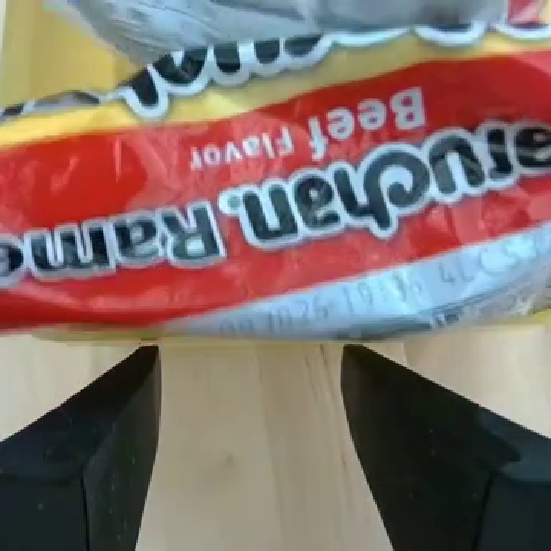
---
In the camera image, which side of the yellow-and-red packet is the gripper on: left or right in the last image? left
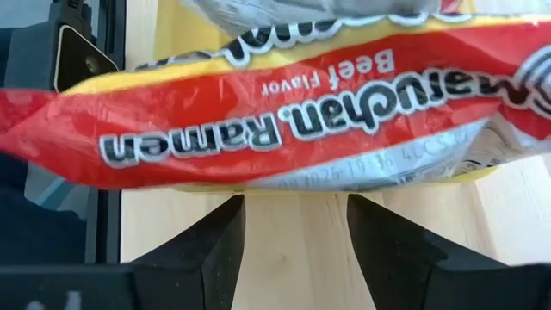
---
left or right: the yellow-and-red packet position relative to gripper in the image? right
